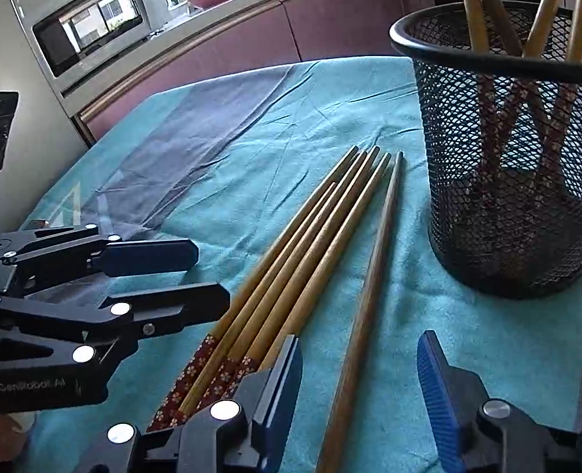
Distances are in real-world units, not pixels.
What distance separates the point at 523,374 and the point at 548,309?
31 millimetres

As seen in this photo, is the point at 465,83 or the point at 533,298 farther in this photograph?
the point at 533,298

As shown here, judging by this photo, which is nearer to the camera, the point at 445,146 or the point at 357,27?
the point at 445,146

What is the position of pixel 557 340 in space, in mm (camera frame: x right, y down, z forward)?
(96, 38, 99)

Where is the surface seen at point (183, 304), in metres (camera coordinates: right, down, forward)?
(-0.044, 0.027, 0.139)

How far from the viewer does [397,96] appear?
0.822 ft

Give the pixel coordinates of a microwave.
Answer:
(88, 18)

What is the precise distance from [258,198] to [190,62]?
2.367 ft

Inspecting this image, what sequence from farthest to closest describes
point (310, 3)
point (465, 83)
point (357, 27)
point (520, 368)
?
point (357, 27), point (310, 3), point (520, 368), point (465, 83)

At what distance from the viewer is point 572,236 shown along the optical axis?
0.09 metres

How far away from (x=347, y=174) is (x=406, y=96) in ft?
0.33

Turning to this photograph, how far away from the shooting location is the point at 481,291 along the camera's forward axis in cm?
12.6

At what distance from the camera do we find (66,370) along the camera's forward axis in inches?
3.38

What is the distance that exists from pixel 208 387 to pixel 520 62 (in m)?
0.15

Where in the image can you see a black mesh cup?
(516, 181)

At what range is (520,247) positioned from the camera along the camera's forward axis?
0.339 ft

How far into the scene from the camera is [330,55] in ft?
4.04

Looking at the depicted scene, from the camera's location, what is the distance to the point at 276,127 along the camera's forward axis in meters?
0.28

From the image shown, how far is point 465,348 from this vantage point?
0.370 feet
